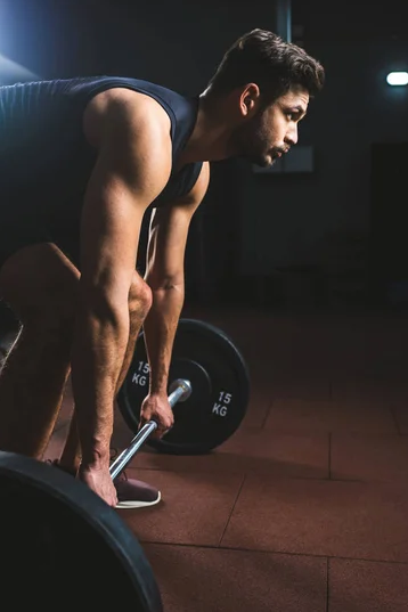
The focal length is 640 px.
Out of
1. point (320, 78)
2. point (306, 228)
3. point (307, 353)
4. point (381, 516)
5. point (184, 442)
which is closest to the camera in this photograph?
point (320, 78)

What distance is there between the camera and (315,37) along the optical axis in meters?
5.29

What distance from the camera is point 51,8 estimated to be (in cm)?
460

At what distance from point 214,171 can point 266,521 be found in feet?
13.3

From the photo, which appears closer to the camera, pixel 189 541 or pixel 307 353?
pixel 189 541

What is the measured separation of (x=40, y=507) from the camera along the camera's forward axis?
735 millimetres

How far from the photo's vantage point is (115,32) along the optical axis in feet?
17.5

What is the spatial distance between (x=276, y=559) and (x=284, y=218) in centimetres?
449

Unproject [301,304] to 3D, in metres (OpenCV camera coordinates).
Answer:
(0.76, -0.01, 5.00)

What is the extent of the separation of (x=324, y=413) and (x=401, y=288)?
9.66 feet

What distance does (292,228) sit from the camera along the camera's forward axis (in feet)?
18.1

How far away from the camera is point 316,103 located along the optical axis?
5.33 meters

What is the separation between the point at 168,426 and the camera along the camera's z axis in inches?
58.2

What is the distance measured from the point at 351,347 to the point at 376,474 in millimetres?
1808

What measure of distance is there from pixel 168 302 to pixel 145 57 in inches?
174

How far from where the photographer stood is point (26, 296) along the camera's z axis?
1.09m

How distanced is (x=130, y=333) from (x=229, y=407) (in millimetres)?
560

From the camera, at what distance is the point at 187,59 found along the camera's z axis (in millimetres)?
5321

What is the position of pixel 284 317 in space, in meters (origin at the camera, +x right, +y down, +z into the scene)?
(0.56, 0.08, 4.51)

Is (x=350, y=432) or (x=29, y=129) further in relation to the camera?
(x=350, y=432)

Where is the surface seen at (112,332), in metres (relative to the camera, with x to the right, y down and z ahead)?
(-0.13, 0.04, 0.94)

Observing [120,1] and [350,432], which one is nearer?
[350,432]

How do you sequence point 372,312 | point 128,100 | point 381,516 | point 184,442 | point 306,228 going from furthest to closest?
point 306,228 > point 372,312 > point 184,442 > point 381,516 > point 128,100
